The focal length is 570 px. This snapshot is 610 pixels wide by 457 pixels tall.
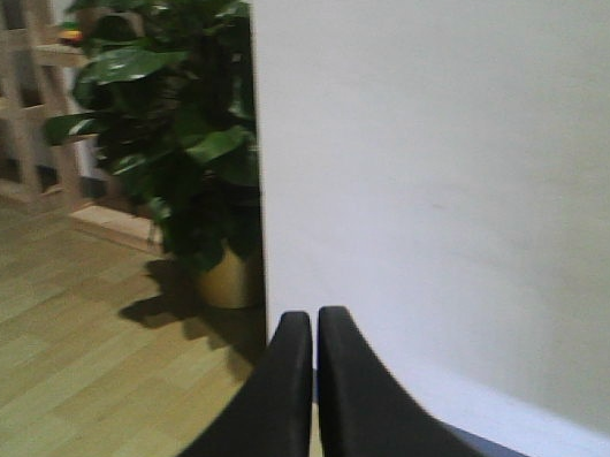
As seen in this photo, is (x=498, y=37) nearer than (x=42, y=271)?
Yes

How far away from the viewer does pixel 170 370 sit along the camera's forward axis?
1676 millimetres

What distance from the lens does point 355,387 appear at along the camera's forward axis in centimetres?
8.6

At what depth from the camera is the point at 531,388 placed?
3.825 feet

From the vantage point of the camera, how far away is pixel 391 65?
1.075 metres

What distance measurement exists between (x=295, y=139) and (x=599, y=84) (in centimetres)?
61.0

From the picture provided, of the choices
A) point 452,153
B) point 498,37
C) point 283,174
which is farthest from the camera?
point 283,174

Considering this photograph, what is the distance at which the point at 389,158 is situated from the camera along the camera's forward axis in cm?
115.2

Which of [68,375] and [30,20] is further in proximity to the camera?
[30,20]

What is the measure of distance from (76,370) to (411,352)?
0.984m

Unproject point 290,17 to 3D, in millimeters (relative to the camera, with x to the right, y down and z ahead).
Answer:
(-29, -431, 1154)

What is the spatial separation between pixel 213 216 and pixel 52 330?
0.669 m

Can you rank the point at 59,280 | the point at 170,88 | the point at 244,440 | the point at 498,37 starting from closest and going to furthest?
the point at 244,440 < the point at 498,37 < the point at 170,88 < the point at 59,280

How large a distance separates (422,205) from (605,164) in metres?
0.338

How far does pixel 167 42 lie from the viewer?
153.9 cm

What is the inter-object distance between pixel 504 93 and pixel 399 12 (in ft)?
0.789

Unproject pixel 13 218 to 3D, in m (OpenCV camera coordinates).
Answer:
(-1.376, -0.051, 2.733)

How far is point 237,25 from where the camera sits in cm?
147.9

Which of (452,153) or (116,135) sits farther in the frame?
(116,135)

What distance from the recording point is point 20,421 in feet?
4.900

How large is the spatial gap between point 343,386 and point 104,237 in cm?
257.0

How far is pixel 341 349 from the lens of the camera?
9.8cm

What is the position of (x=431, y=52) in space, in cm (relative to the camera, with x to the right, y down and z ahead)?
(22.9, -32.0, 102.7)
